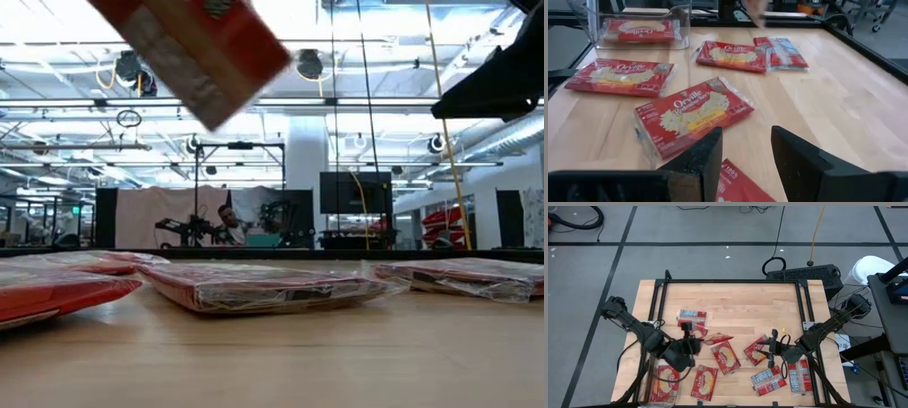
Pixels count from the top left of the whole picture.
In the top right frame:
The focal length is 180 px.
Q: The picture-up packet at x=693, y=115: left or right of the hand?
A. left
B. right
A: A
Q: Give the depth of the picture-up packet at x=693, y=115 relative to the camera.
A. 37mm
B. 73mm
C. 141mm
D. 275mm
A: D
